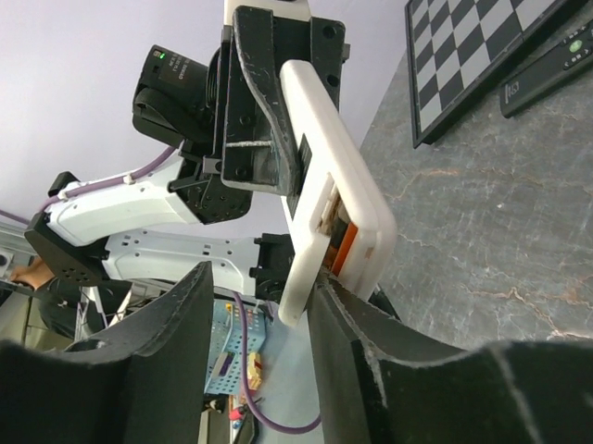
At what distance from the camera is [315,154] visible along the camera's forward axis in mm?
152

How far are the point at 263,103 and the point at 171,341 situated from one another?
0.465 feet

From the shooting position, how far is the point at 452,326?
14.89 inches

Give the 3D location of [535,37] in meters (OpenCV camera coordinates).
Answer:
(0.213, -0.166, 0.375)

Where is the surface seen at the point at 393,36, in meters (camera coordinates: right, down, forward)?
(0.167, -0.323, 0.708)

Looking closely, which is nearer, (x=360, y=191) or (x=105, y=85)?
(x=360, y=191)

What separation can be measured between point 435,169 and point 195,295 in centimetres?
42.9

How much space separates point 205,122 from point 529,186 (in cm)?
27.1

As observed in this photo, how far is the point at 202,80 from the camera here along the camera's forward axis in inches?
11.78

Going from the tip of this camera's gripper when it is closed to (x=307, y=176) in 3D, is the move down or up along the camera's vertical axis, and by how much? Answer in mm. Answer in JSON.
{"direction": "up", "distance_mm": 35}

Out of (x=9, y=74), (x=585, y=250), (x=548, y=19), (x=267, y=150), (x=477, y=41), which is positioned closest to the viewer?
(x=267, y=150)

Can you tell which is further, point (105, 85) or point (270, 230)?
point (270, 230)

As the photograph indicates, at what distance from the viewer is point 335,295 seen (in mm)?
108

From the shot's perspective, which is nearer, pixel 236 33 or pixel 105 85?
pixel 236 33

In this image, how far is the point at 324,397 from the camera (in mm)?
102

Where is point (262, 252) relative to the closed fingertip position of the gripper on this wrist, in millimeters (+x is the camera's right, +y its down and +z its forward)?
(-30, 22, 361)

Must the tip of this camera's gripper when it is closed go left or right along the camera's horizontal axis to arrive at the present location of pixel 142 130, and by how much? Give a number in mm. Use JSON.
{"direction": "left", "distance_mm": 118}

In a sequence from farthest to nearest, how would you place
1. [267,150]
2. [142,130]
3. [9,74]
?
[9,74], [142,130], [267,150]

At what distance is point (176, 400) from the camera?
0.078 meters

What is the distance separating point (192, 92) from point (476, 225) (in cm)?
28.3

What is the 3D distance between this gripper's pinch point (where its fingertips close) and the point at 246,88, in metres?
0.122

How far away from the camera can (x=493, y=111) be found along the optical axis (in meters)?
0.416

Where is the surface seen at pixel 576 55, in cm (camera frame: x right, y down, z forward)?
(21.6, -12.9, 32.6)

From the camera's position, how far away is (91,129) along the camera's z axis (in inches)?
27.81

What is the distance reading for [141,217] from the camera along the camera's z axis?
409 mm

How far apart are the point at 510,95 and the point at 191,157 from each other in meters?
0.293
